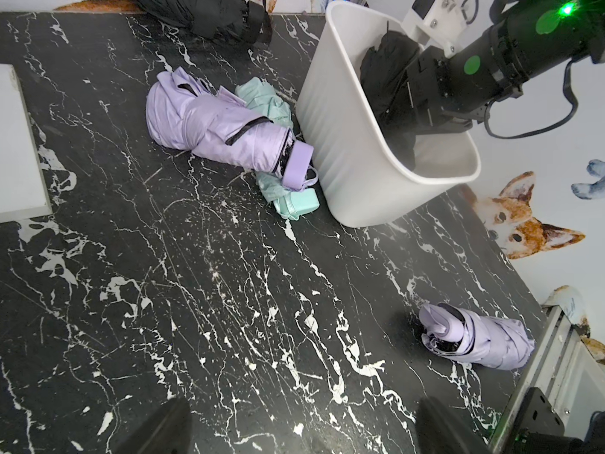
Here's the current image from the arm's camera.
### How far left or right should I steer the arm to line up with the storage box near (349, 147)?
right by 5.0 centimeters

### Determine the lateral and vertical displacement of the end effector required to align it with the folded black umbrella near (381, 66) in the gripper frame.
right by 9.1 centimeters, up by 11.6 centimeters

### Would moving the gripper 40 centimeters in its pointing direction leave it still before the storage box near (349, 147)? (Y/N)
N

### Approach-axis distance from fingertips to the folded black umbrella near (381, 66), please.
about 33.1 centimeters

